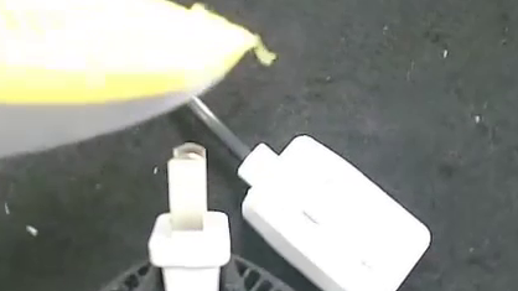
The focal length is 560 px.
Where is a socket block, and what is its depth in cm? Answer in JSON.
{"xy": [338, 221], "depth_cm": 15.6}
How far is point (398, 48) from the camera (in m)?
0.200
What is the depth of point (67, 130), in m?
0.078
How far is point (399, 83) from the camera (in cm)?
19.6
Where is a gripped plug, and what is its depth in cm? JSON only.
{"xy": [187, 238], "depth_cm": 11.4}
